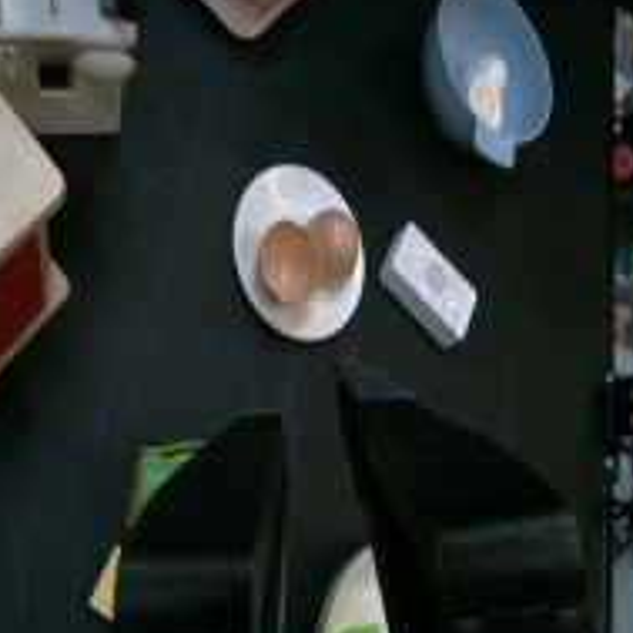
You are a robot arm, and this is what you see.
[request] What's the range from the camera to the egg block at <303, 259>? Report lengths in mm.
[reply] 388 millimetres.
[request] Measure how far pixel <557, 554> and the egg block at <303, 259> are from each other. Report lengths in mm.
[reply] 323 millimetres.
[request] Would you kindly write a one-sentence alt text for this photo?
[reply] A black gripper hovers over a dark surface holding a white plate with two brown shell-like pieces, a speckled block and a blue bowl.
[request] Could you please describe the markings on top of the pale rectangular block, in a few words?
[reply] Grey speckles around a tan spot
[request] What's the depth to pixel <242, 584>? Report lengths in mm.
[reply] 70 millimetres.
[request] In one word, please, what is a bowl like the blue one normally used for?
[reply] Mixing
